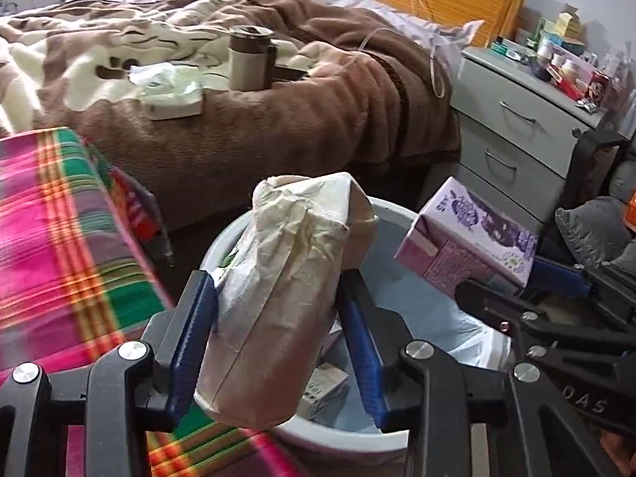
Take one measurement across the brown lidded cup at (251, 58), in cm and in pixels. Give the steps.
True span ≈ 8.5 cm
Endpoints: (229, 58), (273, 58)
Span in pixels = 273 − 229 = 44 px
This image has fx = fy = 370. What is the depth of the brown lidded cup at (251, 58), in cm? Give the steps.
Distance from the camera = focal length × true span ÷ span in pixels = 370 × 8.5 ÷ 44 = 71.5 cm
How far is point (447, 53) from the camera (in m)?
0.867
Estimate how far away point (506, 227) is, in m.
0.176
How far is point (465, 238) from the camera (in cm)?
16.4
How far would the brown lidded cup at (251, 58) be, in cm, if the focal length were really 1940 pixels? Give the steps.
Distance from the camera = focal length × true span ÷ span in pixels = 1940 × 8.5 ÷ 44 = 374.8 cm
